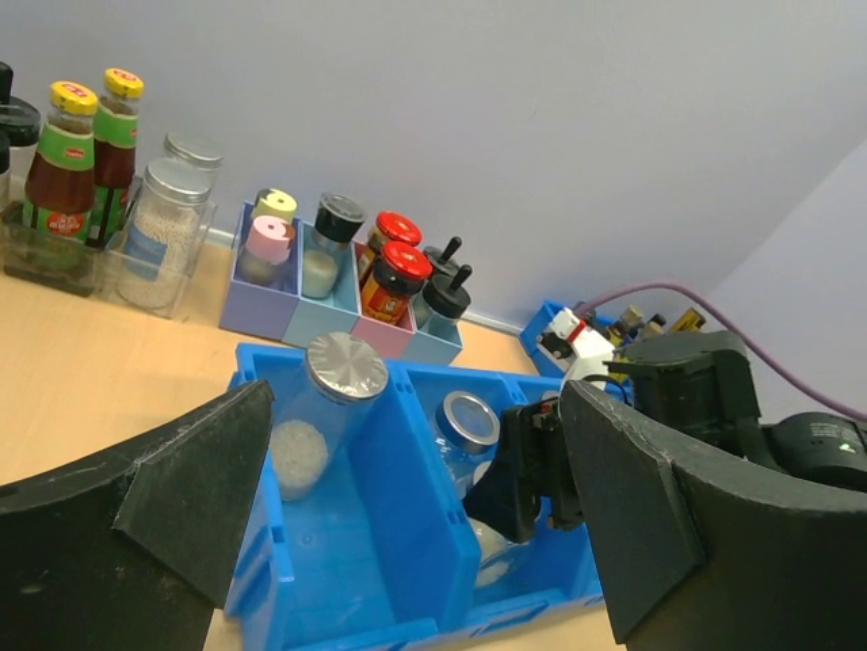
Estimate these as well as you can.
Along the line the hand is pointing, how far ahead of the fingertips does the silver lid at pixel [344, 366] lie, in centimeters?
15.6
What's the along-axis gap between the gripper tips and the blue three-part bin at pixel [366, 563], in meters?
0.055
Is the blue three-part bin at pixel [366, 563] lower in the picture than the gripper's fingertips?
yes
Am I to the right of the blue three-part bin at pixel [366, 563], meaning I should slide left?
yes
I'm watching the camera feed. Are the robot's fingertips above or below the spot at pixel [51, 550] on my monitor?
above
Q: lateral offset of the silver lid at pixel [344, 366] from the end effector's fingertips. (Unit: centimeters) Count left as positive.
6.5
